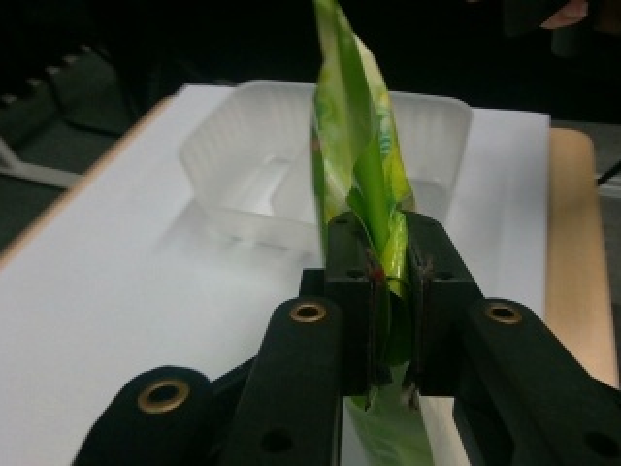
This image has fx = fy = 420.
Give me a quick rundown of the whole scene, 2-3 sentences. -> A black two-jaw gripper is holding a crinkled green packet over a table with a white surface and wood-coloured edges. Behind it sits a translucent plastic tray with a divider. The background is dark, with some floor and metal legs visible on the left.
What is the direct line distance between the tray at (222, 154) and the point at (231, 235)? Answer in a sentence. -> Measured point to point, the tray at (222, 154) and the point at (231, 235) are 8.1 cm apart.
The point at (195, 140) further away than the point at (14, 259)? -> No.
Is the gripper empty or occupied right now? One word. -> Occupied
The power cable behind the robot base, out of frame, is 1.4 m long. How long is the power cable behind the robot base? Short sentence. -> The power cable is 1.4 m long.
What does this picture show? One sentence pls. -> A black gripper pinching a shiny green packet in front of a clear plastic tray on a white-topped table.
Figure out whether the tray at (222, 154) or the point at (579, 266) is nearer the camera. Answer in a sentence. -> In the comparison between the point at (579, 266) and the tray at (222, 154), the closer to the camera is the point at (579, 266).
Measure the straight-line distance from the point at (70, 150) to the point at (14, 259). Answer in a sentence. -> The vector from the point at (70, 150) to the point at (14, 259) has a length of 152.7 cm.
